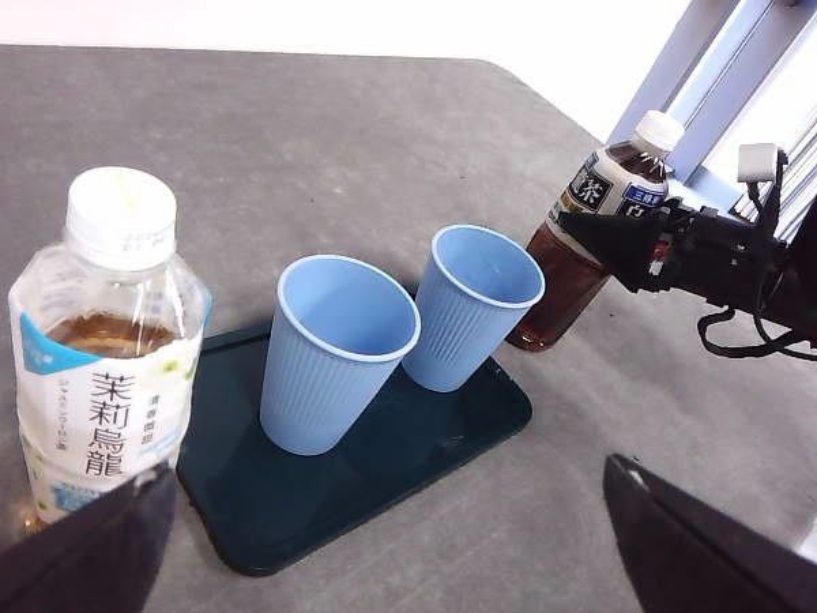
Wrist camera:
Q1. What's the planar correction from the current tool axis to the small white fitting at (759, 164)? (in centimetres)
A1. right by 24.2 centimetres, up by 2.9 centimetres

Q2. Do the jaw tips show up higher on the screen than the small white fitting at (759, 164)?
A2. no

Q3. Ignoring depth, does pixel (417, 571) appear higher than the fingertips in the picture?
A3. no

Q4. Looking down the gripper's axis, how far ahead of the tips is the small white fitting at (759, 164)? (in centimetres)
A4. roughly 31.9 centimetres

